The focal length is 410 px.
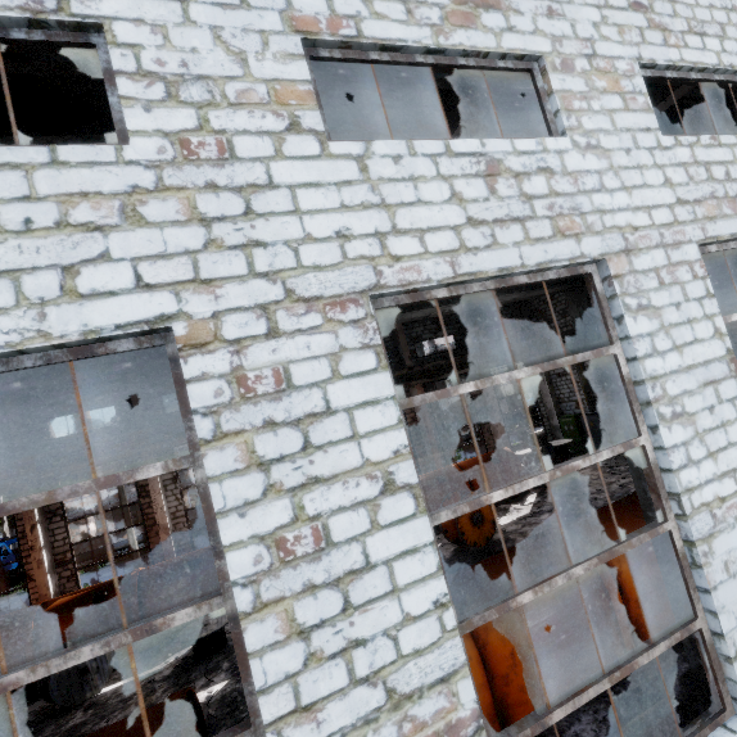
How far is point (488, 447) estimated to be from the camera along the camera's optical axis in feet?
79.2

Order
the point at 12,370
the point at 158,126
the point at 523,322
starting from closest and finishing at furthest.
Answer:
the point at 12,370, the point at 158,126, the point at 523,322

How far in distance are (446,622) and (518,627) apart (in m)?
4.28

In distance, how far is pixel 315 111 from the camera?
3876 mm

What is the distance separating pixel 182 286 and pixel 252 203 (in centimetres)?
93

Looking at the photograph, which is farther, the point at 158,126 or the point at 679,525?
the point at 679,525

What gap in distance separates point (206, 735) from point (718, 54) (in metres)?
13.3

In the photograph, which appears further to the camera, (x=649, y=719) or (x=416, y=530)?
(x=649, y=719)

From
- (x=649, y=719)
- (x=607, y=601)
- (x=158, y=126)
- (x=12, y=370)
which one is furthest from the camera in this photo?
(x=607, y=601)

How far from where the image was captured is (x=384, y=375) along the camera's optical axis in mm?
3583

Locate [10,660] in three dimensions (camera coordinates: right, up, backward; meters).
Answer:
(-11.17, -9.18, -13.06)

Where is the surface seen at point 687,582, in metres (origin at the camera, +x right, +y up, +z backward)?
(3.50, -2.34, -4.28)

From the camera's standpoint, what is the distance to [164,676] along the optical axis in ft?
37.1

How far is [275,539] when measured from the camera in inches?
122

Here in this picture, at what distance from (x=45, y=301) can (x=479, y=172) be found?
3972 mm

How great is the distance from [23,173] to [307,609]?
149 inches

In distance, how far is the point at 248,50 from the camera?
3796mm

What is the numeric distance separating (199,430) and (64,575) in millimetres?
20183

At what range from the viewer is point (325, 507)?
3.24 metres

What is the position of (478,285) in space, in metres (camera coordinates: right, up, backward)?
(1.14, 0.84, -4.21)

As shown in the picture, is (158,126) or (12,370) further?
(158,126)

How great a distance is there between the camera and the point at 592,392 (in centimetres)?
2253

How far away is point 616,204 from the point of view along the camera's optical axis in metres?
4.80
